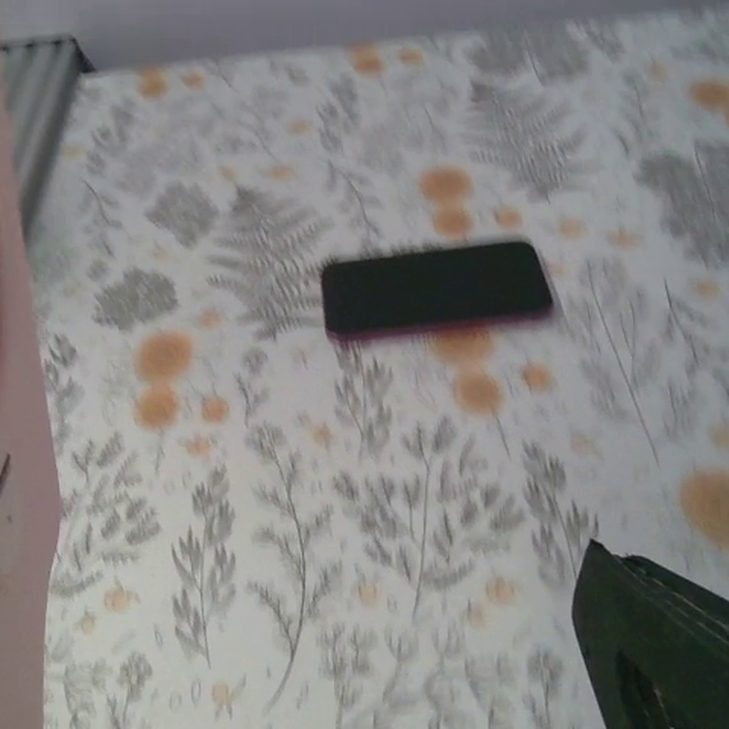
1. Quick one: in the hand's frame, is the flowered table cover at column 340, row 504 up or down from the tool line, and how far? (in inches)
6.1 in down
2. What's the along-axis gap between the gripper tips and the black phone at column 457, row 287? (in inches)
13.8 in
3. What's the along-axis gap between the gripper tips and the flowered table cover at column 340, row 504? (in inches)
9.1 in
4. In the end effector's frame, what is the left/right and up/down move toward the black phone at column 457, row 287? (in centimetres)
10.8 cm right, then 6.6 cm down
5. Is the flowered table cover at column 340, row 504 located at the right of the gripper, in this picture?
Yes
